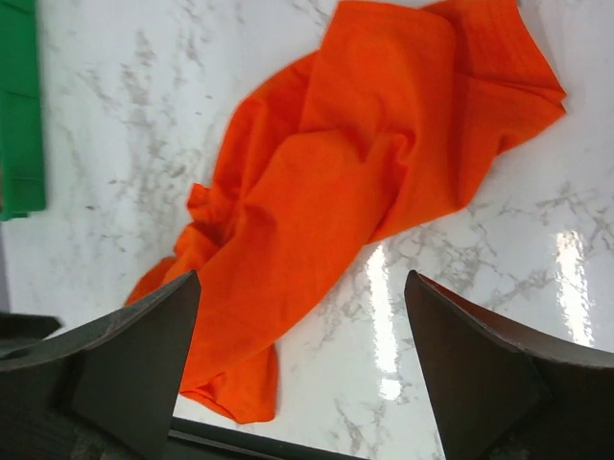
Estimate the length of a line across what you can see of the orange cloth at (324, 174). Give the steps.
Physical span ≈ 17.5 cm
Endpoints: (245, 99), (388, 235)
Span in the image = √((388 - 245)² + (235 - 99)²) = 197 px
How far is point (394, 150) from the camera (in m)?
0.276
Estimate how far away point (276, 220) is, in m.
0.338
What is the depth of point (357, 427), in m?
0.340
